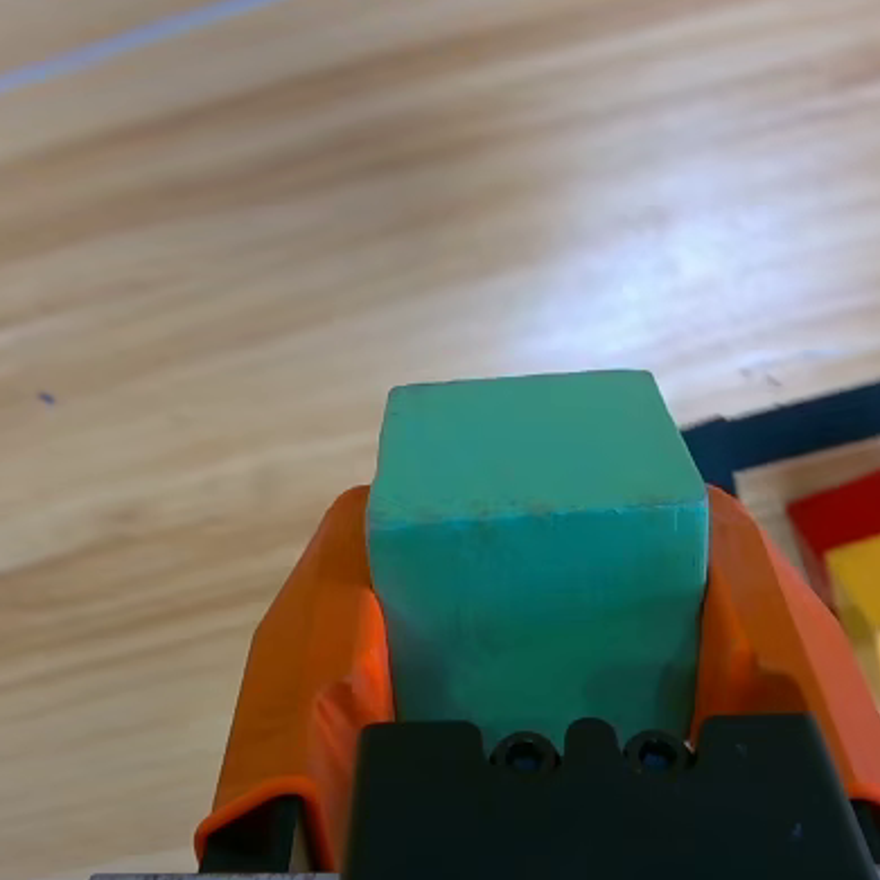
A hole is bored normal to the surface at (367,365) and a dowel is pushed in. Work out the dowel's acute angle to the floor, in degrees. 90
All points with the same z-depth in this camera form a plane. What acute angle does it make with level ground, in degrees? 22
